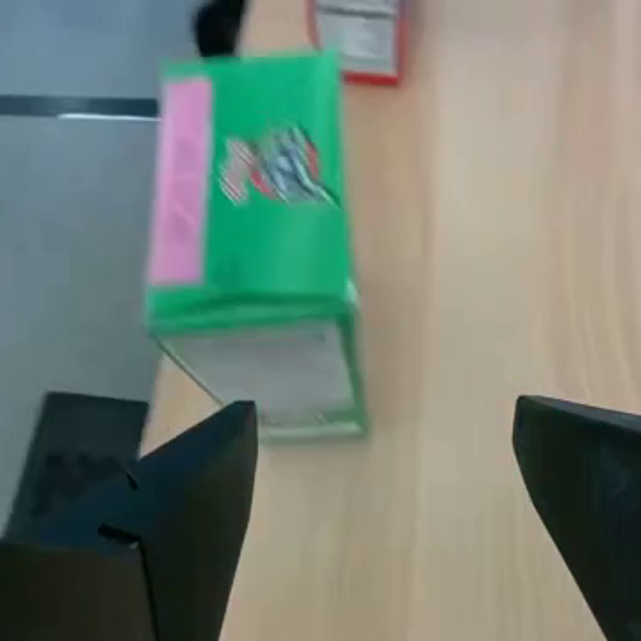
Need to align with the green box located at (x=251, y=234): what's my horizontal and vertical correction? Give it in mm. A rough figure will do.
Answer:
left by 26 / up by 34
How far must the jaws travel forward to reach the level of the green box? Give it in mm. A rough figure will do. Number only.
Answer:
16
